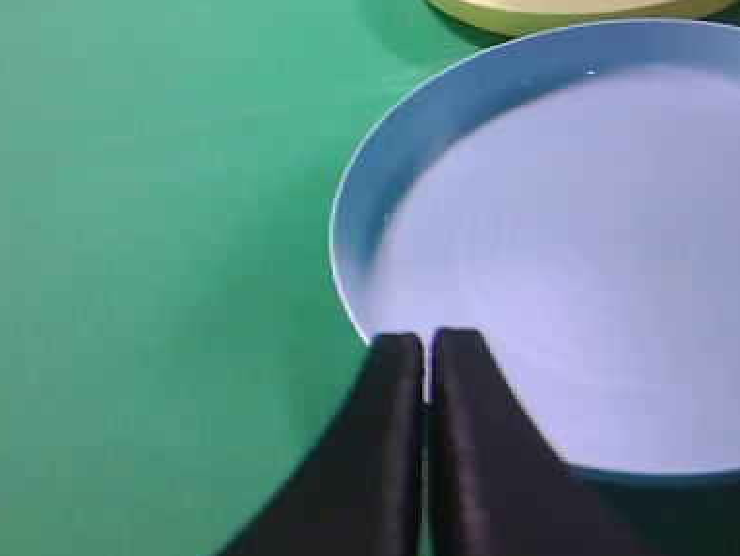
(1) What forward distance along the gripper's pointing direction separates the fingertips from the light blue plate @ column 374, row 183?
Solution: 20.7 cm.
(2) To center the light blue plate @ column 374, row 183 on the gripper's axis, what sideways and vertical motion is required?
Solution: 1.7 cm left, then 5.8 cm down.
